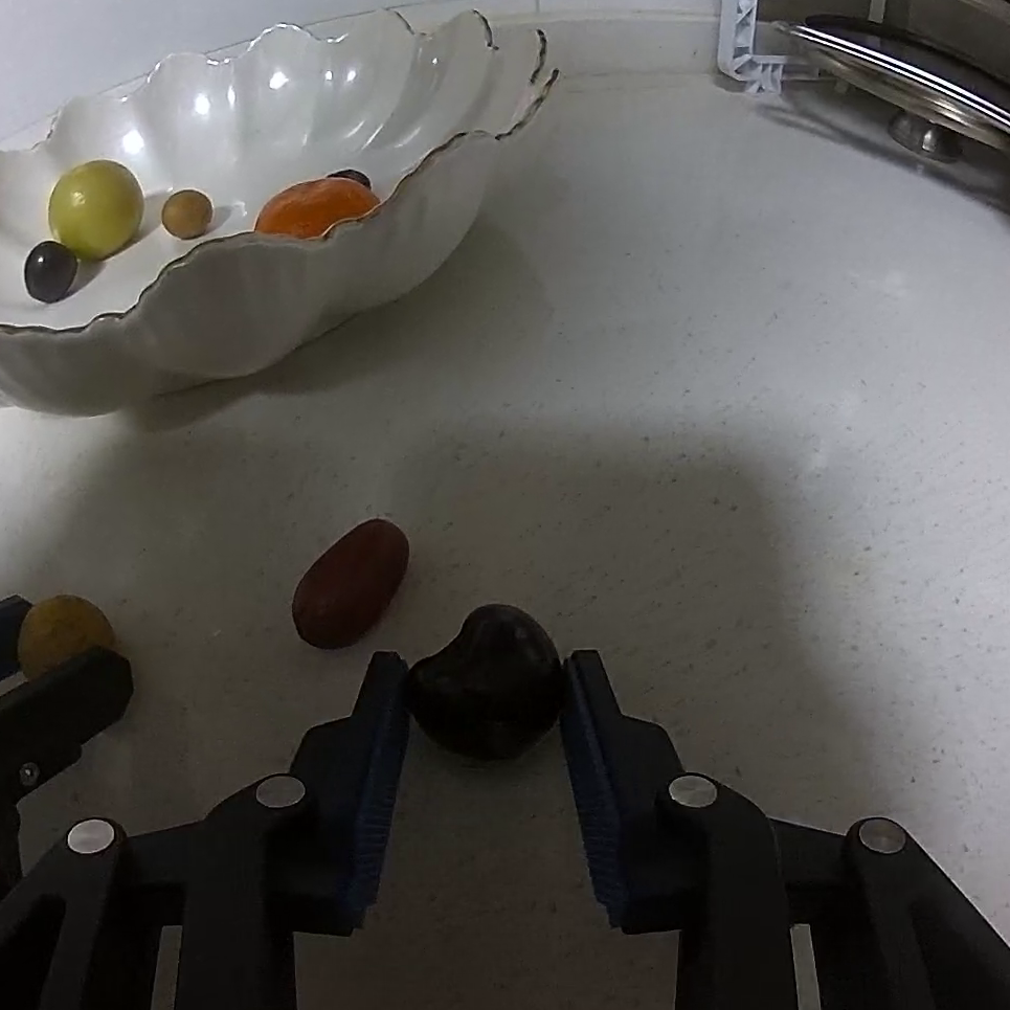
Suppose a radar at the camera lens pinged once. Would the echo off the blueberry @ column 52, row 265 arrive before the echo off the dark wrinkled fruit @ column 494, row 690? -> No.
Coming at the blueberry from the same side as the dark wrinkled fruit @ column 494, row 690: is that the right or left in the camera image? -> Right.
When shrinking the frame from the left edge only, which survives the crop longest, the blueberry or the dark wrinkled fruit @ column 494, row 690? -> The dark wrinkled fruit.
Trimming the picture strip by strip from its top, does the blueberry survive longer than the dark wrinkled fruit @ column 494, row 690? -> No.
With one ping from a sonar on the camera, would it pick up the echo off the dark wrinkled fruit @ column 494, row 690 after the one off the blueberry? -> No.
